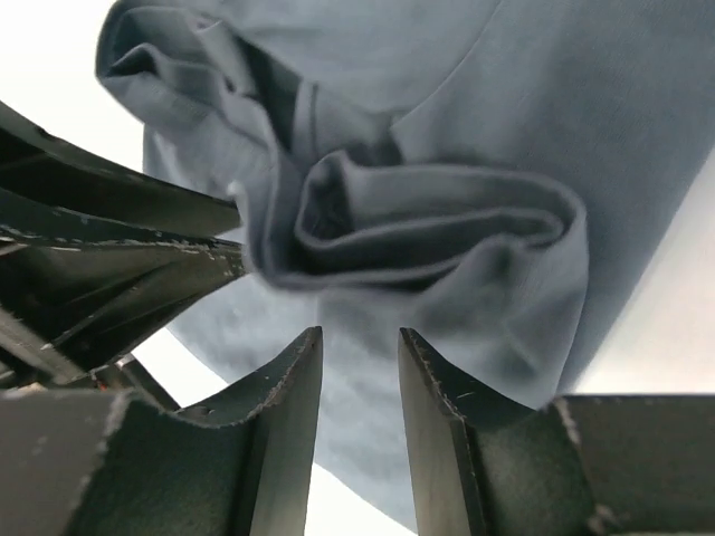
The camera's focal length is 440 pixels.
Are the camera and point (482, 279) separated by more than 8.4 inches? (yes/no) no
What depth does the camera see point (49, 227) at in inches? Reply in plain English. The scene depth at point (49, 227) is 5.5 inches.
In this picture, how far from the camera is point (72, 70) in inches? Reply in plain English. From the lens, point (72, 70) is about 11.5 inches away.
What's the camera's distance to point (142, 217) in inches? Reply in plain English. Point (142, 217) sits 7.7 inches from the camera.
Find the distance between point (641, 227) and point (482, 279). [inches] Reply in plain English. The real-world distance between point (641, 227) and point (482, 279) is approximately 1.8 inches.
Which is the far one, point (83, 352) or point (150, 73)? Reply in plain English. Of point (83, 352) and point (150, 73), the more distant from the viewpoint is point (150, 73).
If I drew a straight line from point (72, 70) to point (83, 352), how long would it be in inches? Reply in plain English. A straight line from point (72, 70) to point (83, 352) would be 8.9 inches long.
What distance separates point (641, 227) from the camera in inches? Reply in plain English. The z-distance from the camera to point (641, 227) is 4.6 inches.
